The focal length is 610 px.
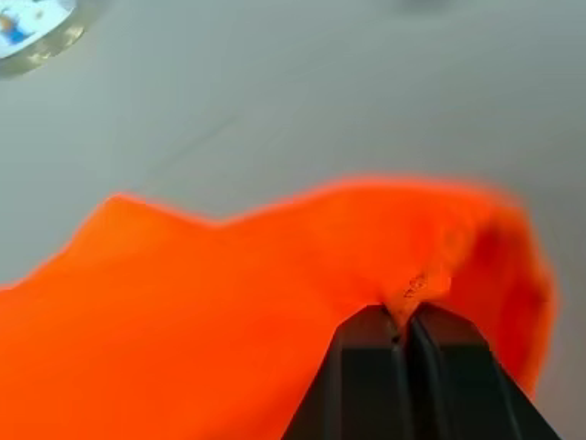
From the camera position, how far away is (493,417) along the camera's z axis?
0.207 feet

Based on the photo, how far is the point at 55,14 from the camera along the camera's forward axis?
1.208 ft

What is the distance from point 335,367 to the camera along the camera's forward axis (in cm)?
7.1

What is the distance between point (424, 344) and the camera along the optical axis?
0.075 meters

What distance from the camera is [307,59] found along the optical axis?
0.825 ft

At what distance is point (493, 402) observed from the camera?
0.065m

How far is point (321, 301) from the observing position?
4.58 inches
